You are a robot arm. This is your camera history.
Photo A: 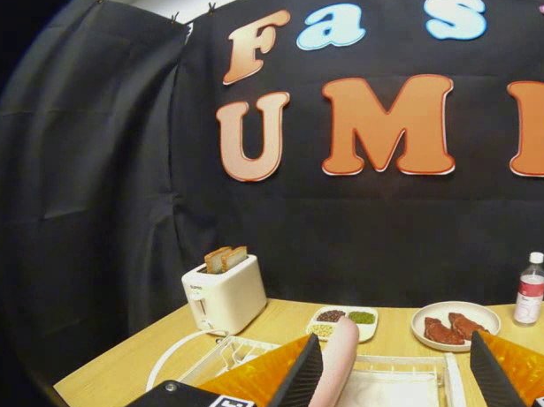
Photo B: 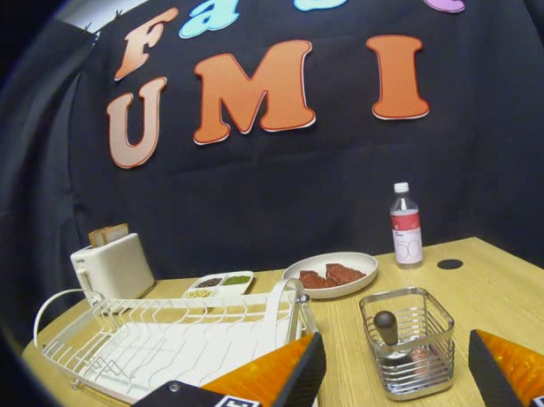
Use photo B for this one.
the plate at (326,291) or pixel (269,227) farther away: Pixel (269,227)
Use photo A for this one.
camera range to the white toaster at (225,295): 58.8 cm
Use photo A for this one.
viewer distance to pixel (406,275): 68.2 cm
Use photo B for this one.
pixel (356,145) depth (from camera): 68.6 cm
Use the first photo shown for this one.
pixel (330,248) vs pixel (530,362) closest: Pixel (530,362)
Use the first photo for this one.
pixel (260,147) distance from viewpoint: 88.3 cm
